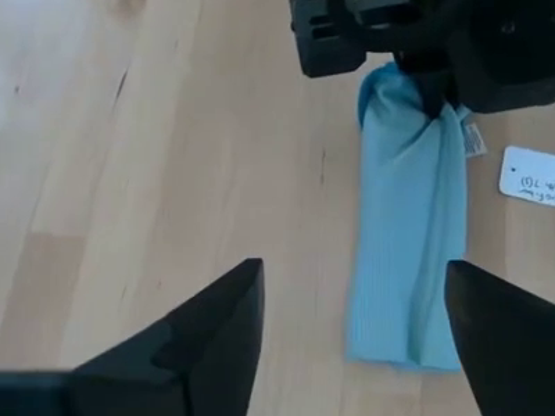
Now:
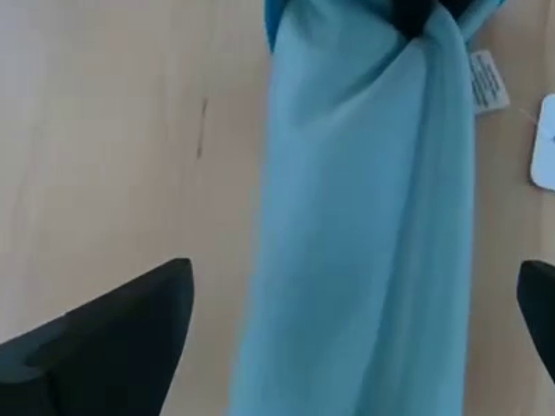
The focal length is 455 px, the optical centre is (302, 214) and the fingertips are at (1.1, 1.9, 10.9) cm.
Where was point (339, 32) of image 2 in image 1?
[395, 117]
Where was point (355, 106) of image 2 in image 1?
[405, 155]
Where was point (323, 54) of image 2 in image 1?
[387, 129]
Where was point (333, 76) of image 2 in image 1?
[393, 140]
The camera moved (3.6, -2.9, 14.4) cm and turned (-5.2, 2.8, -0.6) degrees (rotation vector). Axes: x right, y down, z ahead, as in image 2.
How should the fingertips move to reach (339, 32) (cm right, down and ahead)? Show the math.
Same point in image 1: (395, 117)
Lens distortion: small
Corrected for the turn = (395, 117) rotated by (5.2, -2.8, 0.6) degrees = (375, 75)
Shift in y = 75 - 32 = 43 px
Pixels from centre = 75 - 214 = -139 px
Depth = (focal length * move down - pixels from centre * move ahead) / shift = (455 * (-2.9) - (-139) * 14.4) / 43 = (-1319.5 - (-2001.6)) / 43 = 682.1 / 43 = 15.9 cm
Right of the camera = (x - centre x) * depth / focal length = (339 - 302) * 15.9 / 455 = 1.3 cm
Down from the camera = (y - centre y) * depth / focal length = (32 - 214) * 15.9 / 455 = -6.4 cm
Offset = (right, down, depth) - fingertips = (1.3, -6.4, 15.9) - (1.1, 1.9, 10.9) = (0.2, -8.3, 5.0) cm
Between the fingers? no
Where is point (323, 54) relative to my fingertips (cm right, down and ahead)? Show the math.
Same point in image 1: (387, 129)
Lens distortion: small
Corrected for the turn = (387, 129) rotated by (5.2, -2.8, 0.6) degrees = (367, 87)
Shift in x = 367 - 323 = 44 px
Pixels from centre = 367 - 302 = 65 px
Depth = (focal length * move right - pixels from centre * move ahead) / shift = (455 * 3.6 - 65 * 14.4) / 44 = (1638 - 936) / 44 = 702 / 44 = 16.0 cm
Right of the camera = (x - centre x) * depth / focal length = (323 - 302) * 16.0 / 455 = 0.7 cm
Down from the camera = (y - centre y) * depth / focal length = (54 - 214) * 16.0 / 455 = -5.6 cm
Offset = (right, down, depth) - fingertips = (0.7, -5.6, 16.0) - (1.1, 1.9, 10.9) = (-0.4, -7.5, 5.1) cm
Between the fingers? no
